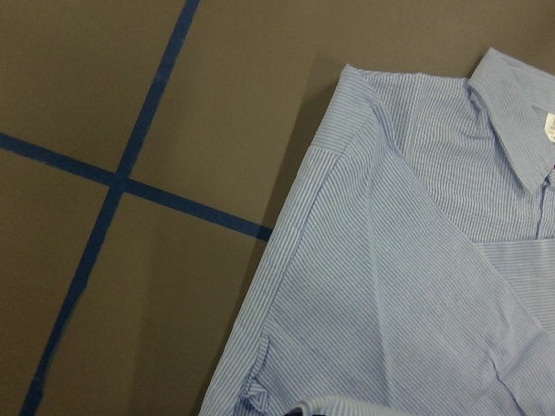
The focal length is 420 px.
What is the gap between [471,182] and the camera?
356mm

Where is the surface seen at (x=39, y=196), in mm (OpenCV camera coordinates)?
(-161, -8, 287)

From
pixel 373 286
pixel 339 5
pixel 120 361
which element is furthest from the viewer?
pixel 339 5

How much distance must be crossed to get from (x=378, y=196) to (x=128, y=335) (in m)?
0.211

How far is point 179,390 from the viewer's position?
0.948 ft

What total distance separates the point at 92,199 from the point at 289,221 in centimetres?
13.8

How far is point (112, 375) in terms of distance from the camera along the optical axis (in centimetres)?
28.3

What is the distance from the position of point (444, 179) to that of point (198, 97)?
0.208 m

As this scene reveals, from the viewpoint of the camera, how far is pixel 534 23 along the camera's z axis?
0.390 meters

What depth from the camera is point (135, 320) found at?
0.952ft

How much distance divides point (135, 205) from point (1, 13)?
16.5 centimetres

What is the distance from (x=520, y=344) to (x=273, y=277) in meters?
0.210

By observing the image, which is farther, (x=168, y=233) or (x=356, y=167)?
(x=356, y=167)

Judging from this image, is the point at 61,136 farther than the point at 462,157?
No

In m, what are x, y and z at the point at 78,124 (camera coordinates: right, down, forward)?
(-0.139, -0.059, 0.298)

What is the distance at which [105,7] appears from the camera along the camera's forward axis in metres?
0.313

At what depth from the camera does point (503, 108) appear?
0.367 metres

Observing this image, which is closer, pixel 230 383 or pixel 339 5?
pixel 230 383

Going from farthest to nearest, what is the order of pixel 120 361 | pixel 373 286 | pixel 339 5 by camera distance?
pixel 339 5, pixel 373 286, pixel 120 361

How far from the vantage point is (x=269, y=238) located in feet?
1.039

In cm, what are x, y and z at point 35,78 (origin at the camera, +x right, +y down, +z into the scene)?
(-16.9, -9.0, 29.6)

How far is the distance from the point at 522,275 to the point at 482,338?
0.211 feet

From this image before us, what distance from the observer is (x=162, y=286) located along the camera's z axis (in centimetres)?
29.6
